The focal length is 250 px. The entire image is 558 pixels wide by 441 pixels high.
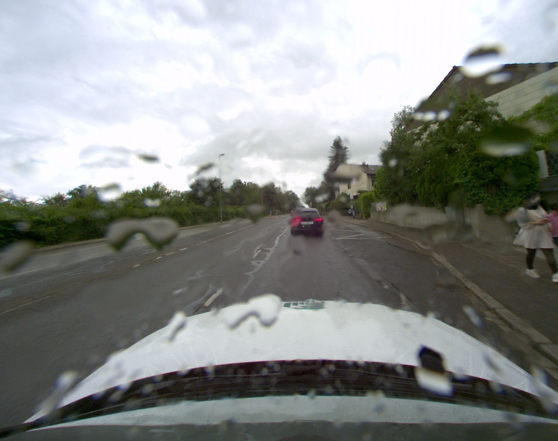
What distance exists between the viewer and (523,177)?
825 cm

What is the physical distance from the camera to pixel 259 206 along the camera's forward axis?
244 feet

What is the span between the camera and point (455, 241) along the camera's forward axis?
8.33 m

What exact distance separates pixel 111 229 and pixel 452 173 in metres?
24.7

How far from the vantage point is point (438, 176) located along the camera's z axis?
34.3ft

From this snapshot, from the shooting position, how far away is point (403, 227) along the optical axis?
46.3 feet

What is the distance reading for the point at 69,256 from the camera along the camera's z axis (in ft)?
37.4

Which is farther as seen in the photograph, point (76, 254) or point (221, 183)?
point (221, 183)

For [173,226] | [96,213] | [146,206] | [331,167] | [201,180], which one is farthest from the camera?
[331,167]

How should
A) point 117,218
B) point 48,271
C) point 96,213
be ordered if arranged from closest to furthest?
1. point 48,271
2. point 96,213
3. point 117,218

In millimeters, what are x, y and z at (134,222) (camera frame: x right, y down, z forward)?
(-13221, 97, 24986)

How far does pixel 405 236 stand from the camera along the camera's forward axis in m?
10.7

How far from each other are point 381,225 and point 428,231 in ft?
16.1

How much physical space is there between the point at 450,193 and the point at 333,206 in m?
32.6

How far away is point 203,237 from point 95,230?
448 inches

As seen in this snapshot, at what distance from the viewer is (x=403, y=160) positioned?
12.0m

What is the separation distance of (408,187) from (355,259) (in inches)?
348

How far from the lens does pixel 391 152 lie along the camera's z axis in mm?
14213

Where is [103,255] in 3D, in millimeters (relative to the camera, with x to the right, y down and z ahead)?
(-6780, 1298, 10698)

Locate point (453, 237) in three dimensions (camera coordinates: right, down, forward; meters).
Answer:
(6.51, 0.63, 8.97)

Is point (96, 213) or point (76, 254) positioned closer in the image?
point (76, 254)

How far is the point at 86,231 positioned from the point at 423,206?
23.2 m

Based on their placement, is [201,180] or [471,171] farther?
[201,180]
